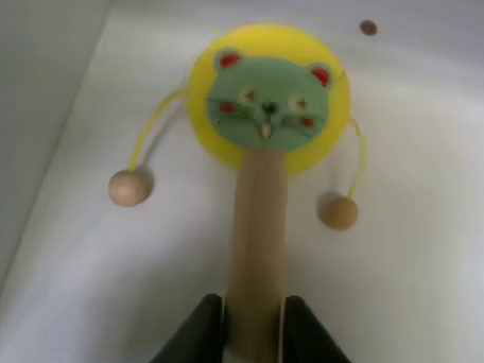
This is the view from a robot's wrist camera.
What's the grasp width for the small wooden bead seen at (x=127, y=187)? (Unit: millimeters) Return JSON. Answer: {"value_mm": 12}
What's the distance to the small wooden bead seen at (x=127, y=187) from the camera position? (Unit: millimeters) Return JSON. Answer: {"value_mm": 118}
